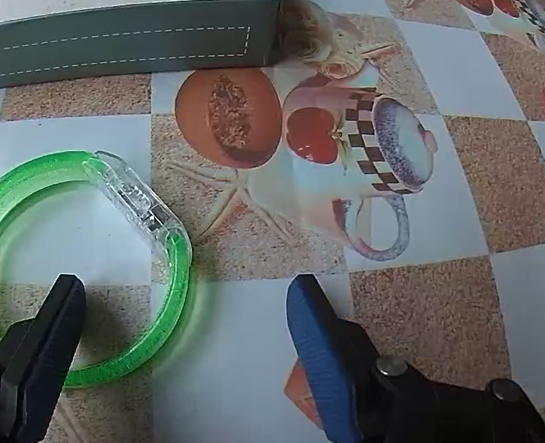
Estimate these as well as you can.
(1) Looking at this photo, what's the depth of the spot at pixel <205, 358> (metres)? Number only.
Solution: 0.118
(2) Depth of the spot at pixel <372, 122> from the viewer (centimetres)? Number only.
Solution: 16.6
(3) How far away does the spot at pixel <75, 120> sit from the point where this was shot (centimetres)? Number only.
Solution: 14.2
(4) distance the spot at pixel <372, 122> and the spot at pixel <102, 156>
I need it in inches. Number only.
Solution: 4.2
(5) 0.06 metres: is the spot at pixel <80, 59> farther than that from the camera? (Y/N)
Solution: Y
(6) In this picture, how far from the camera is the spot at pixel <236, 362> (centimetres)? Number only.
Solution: 11.9
